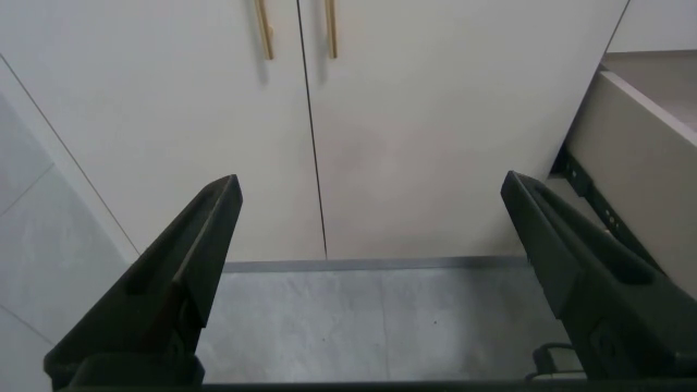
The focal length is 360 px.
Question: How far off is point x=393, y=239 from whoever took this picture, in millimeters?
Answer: 747 mm.

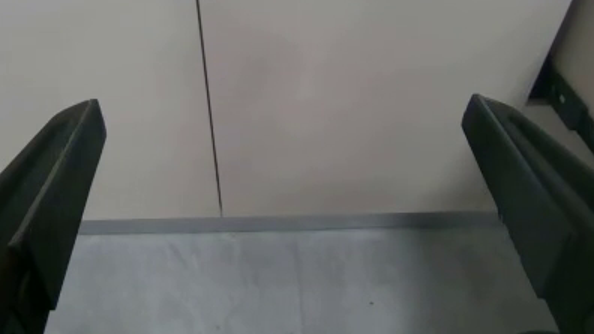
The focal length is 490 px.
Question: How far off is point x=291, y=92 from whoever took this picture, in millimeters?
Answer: 608 mm.

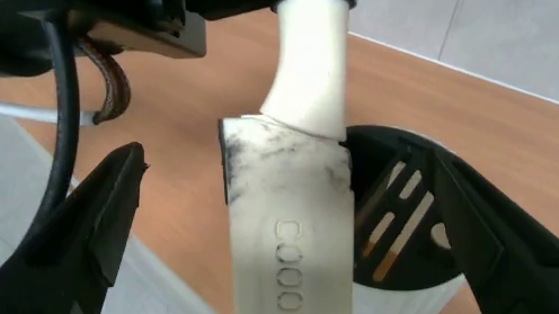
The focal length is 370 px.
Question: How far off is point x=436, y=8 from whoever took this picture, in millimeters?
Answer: 661 mm.

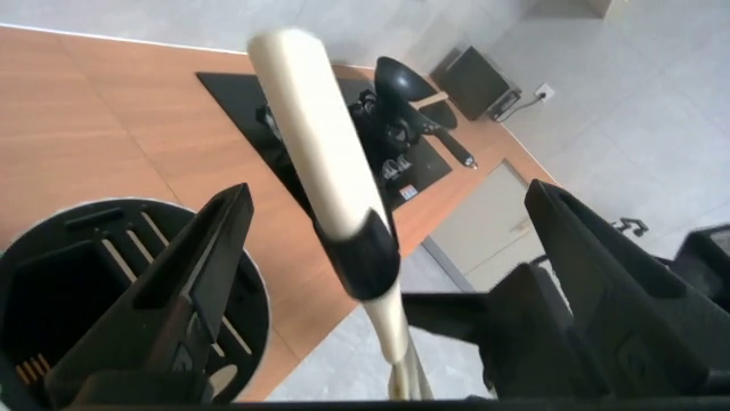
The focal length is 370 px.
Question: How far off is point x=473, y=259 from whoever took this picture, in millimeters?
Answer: 1957 mm.

